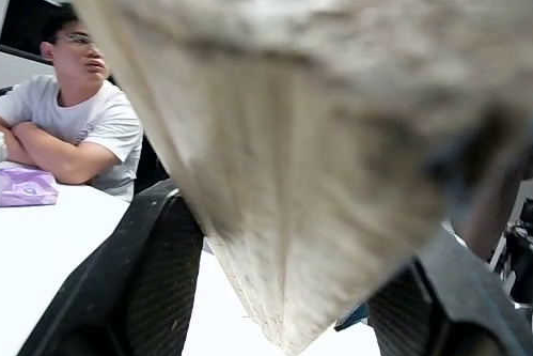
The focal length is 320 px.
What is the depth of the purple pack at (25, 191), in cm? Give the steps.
Physical span ≈ 9.0 cm
Endpoints: (25, 168), (25, 205)
Span in pixels = 205 - 168 = 37 px
Depth = focal length · physical span / span in pixels = 320 · 9.0 / 37 = 77.8 cm
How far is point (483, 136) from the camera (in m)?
0.039
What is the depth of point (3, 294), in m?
0.465
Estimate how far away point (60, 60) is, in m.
1.003
